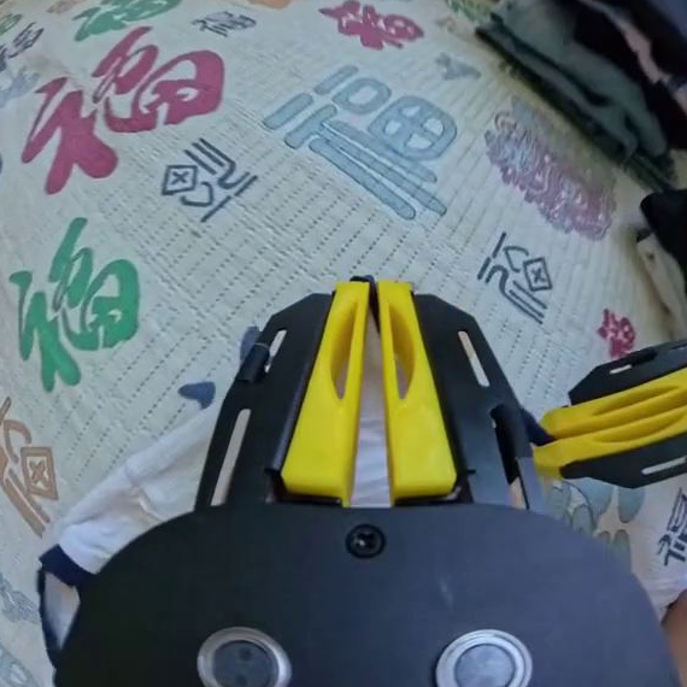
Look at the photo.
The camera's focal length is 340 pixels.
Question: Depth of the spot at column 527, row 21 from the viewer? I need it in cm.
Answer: 26.5

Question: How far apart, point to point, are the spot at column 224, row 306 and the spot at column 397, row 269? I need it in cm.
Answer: 12.0

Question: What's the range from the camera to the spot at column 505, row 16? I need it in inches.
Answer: 11.0

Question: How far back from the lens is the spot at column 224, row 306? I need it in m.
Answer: 0.211

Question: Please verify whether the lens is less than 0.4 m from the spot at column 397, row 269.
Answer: Yes

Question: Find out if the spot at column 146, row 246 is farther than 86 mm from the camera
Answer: Yes

